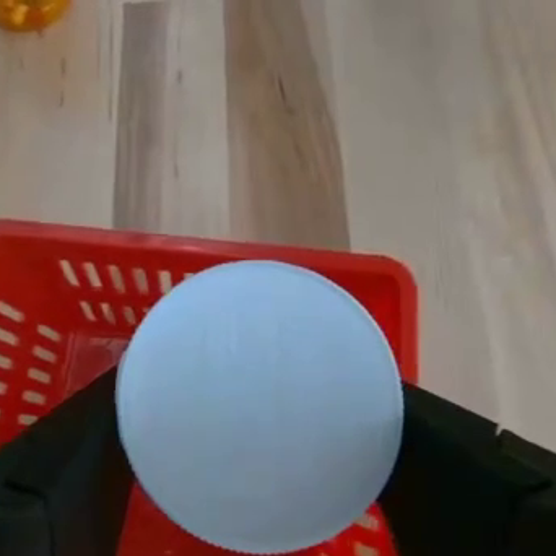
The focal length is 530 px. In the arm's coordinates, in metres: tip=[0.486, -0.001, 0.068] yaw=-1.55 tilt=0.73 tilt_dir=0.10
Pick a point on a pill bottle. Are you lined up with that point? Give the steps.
Pill bottle: at (259, 403)
Where the gripper would land if it went straight down: (254, 383)
Offset right in the image ≈ 0.000 m
Offset up in the image ≈ -0.009 m
Image right, in the arm's axes = (cos(yaw), sin(yaw)) = (cos(-1.55), sin(-1.55)) = (0.021, -1.000)
Image up, in the arm's axes = (-sin(yaw), cos(yaw)) = (1.000, 0.021)
Move = offset right * image right + offset up * image up = 0.000 * (0.021, -1.000) + (-0.009) * (1.000, 0.021) = (-0.009, 0.000) m
New position = tip + move = (0.486, -0.001) + (-0.009, 0.000) = (0.477, -0.001) m
Distance to move = sqrt((-0.009)^2 + 0.000^2) = 0.009 m
Lined up (within 0.02 m)? 0.009 < 0.02, so yes
